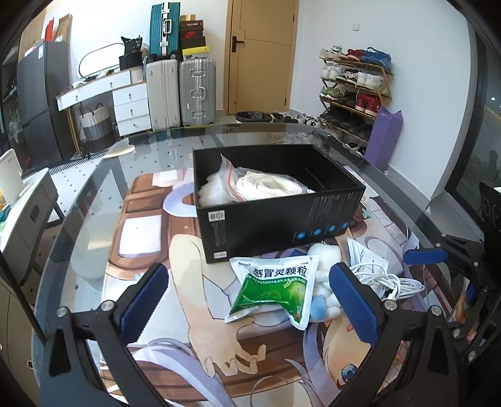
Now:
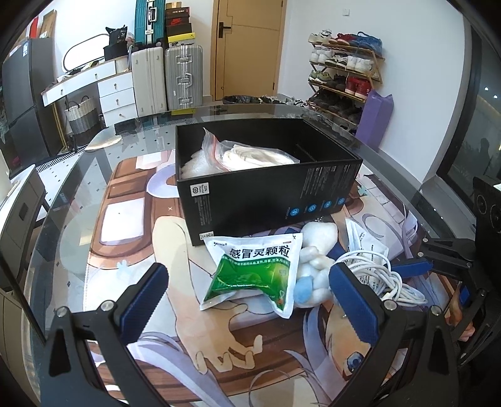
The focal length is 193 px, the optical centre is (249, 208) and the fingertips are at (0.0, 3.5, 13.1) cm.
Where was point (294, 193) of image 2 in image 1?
[300, 219]
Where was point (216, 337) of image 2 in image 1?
[224, 345]
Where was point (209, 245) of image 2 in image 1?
[234, 265]
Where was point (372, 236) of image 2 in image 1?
[373, 253]
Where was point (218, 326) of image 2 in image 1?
[227, 335]
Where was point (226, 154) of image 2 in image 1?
[239, 181]
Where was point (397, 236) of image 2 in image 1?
[397, 257]
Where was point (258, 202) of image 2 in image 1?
[268, 227]
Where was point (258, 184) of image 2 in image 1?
[268, 212]
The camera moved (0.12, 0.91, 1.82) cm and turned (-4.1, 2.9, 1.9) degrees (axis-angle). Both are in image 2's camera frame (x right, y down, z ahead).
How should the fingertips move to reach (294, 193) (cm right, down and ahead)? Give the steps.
In image 1: (300, 219)
Lens distortion: small
Corrected for the turn = (300, 219) rotated by (4.1, -2.9, -1.9) degrees = (290, 204)
Parallax in y = 204 - 193 = 11 px
Pixels from centre = 204 - 208 = -4 px
Depth = (focal length × move down - pixels from centre × move ahead) / parallax = (193 × 0.91 - (-4) × 1.82) / 11 = (175.63 - (-7.28)) / 11 = 182.91 / 11 = 16.6 cm
Right of the camera = (x - centre x) × depth / focal length = (294 - 249) × 16.6 / 193 = 3.9 cm
Down from the camera = (y - centre y) × depth / focal length = (193 - 208) × 16.6 / 193 = -1.3 cm
From the fingertips = (right, down, depth) - fingertips = (3.9, -1.3, 16.6) - (0.0, 3.5, 13.1) = (3.9, -4.8, 3.5) cm
Between the fingers? no
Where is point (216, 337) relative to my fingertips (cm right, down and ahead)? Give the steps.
In image 1: (224, 345)
Lens distortion: too large to triangulate
Depth by eye ≈ 11.6 cm
Right of the camera ≈ -2.4 cm
Down from the camera ≈ 9.5 cm
From the fingertips = (right, down, depth) - fingertips = (-2.4, 9.5, 11.6) - (0.0, 3.5, 13.1) = (-2.4, 6.0, -1.5) cm
Between the fingers? no
